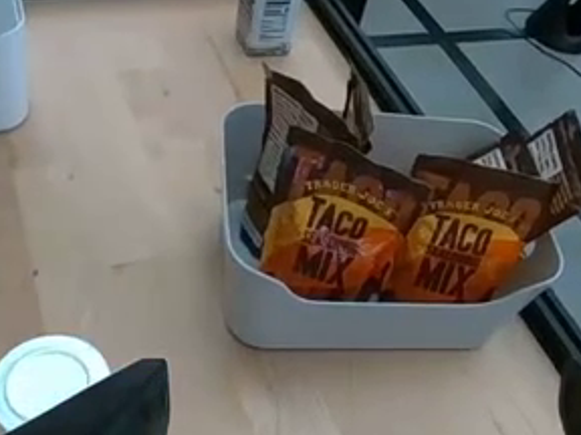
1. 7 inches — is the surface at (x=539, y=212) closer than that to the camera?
no
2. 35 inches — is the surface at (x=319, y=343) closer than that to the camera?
yes
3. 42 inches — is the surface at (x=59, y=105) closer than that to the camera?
yes
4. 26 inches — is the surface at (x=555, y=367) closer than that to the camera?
yes
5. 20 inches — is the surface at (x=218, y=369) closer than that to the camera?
yes
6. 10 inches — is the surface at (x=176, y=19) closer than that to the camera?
no
